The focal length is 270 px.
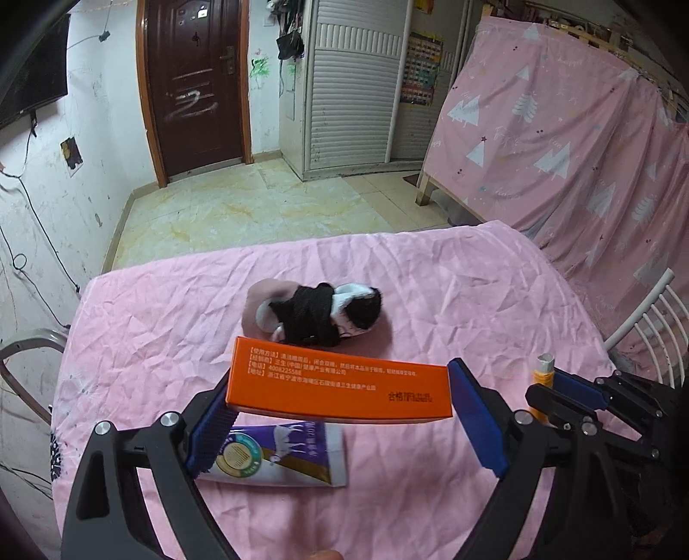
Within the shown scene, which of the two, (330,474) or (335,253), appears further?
(335,253)

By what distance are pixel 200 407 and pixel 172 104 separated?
242.7cm

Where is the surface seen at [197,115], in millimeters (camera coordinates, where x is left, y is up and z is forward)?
(1226, 1469, 1556)

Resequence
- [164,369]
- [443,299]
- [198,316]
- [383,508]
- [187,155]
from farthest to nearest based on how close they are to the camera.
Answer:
[187,155]
[443,299]
[198,316]
[164,369]
[383,508]

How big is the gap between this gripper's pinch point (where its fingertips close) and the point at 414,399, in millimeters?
45

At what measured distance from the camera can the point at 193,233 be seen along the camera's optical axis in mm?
1416

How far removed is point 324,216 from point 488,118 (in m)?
1.17

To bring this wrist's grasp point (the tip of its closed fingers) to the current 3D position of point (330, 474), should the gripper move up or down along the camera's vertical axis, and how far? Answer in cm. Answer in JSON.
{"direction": "down", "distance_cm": 6.8}

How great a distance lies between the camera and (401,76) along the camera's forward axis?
146.1 cm

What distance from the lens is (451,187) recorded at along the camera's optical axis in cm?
145.0

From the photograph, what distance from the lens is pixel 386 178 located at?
2038 mm

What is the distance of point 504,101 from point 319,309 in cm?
157.8

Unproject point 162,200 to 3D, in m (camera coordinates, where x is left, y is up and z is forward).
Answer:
(1.471, 0.743, 1.652)

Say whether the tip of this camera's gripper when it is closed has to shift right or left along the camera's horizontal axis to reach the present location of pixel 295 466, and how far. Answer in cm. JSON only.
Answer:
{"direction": "left", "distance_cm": 2.7}

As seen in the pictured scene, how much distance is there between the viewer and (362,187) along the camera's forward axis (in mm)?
1884

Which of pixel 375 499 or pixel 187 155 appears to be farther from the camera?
pixel 187 155

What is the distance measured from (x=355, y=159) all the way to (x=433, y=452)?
214.4 centimetres

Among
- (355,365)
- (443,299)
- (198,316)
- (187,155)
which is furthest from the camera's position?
(187,155)

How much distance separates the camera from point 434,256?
262mm

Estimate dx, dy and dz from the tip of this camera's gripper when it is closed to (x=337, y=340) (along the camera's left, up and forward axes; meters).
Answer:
(0.005, 0.002, 0.049)

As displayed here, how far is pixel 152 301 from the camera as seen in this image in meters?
0.19

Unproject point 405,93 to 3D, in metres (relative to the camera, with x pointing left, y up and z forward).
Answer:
(-0.476, 1.606, 1.635)

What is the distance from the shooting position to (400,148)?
2.05 meters

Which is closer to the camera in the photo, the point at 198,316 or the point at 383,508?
the point at 383,508

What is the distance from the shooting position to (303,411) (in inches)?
3.16

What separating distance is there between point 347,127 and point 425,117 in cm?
78.4

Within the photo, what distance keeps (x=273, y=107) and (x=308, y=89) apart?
666 millimetres
